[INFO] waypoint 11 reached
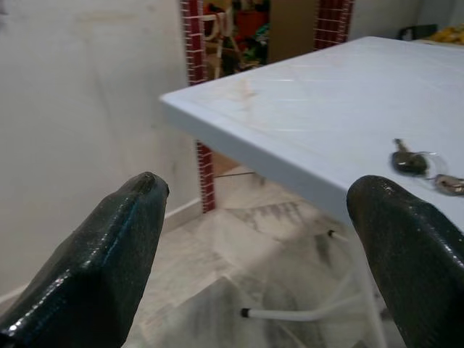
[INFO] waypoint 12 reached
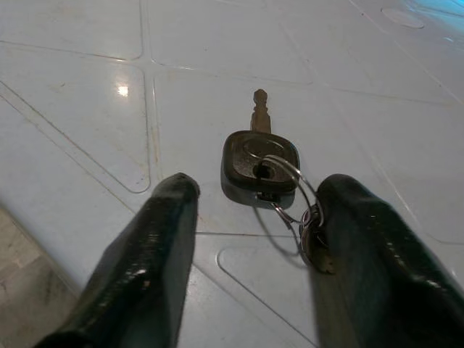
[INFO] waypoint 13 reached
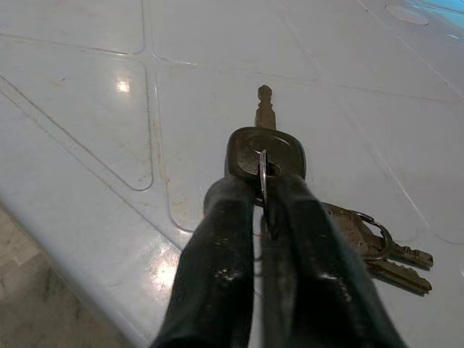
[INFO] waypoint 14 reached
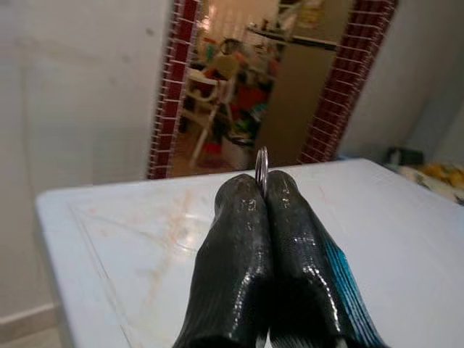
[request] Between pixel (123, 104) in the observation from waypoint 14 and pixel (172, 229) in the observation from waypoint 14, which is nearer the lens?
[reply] Pixel (172, 229) in the observation from waypoint 14
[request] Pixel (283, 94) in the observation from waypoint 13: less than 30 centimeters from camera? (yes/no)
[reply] Yes
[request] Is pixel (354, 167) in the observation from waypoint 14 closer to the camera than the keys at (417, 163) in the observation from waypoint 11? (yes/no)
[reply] No
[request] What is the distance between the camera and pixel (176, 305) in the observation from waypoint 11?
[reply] Roughly 92.3 centimeters
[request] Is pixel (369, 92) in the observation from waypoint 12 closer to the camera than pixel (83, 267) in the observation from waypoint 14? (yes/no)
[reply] Yes
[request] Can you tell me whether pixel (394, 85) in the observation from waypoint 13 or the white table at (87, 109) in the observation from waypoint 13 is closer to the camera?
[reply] The white table at (87, 109) in the observation from waypoint 13
